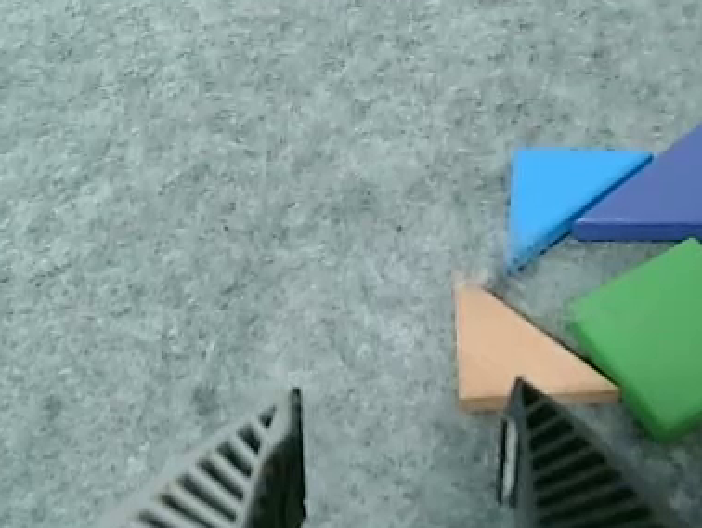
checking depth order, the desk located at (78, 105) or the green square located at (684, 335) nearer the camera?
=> The green square
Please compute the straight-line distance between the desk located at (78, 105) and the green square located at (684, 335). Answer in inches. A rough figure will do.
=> 6 in
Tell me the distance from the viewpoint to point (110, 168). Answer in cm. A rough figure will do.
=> 21 cm
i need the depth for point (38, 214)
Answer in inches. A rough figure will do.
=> 8 in
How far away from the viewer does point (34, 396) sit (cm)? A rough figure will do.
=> 18 cm
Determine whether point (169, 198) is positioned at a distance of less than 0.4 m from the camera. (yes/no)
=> Yes
